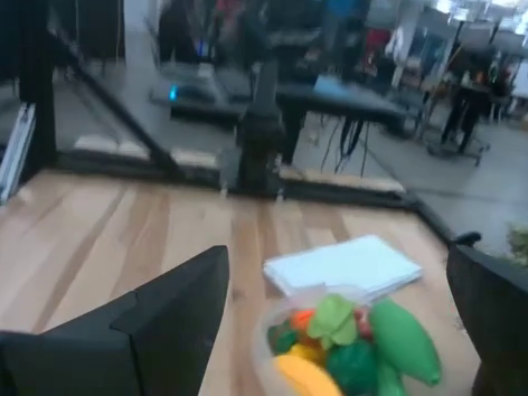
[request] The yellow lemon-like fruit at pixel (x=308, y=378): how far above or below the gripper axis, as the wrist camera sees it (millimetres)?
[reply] That's 208 millimeters down, gripper frame.
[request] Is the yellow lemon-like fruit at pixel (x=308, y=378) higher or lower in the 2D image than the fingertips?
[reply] In the 2D image, the yellow lemon-like fruit at pixel (x=308, y=378) appears lower than the fingertips.
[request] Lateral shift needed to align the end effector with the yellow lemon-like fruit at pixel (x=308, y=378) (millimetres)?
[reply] 8 millimeters to the left or so.
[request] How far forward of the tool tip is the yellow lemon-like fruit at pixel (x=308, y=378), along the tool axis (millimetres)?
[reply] Close to 150 millimeters.
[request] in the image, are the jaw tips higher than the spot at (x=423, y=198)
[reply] No.
